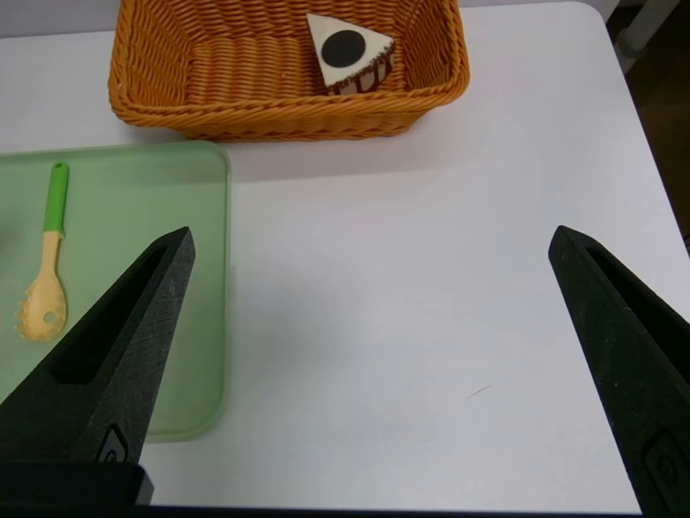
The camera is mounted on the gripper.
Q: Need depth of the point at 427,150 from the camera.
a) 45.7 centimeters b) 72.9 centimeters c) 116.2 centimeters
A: a
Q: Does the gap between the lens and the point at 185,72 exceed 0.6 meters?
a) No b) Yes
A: a
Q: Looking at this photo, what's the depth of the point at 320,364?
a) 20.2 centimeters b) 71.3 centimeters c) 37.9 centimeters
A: c
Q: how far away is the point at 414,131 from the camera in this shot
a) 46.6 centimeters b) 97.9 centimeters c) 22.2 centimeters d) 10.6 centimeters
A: a
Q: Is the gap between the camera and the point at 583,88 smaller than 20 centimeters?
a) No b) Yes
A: a
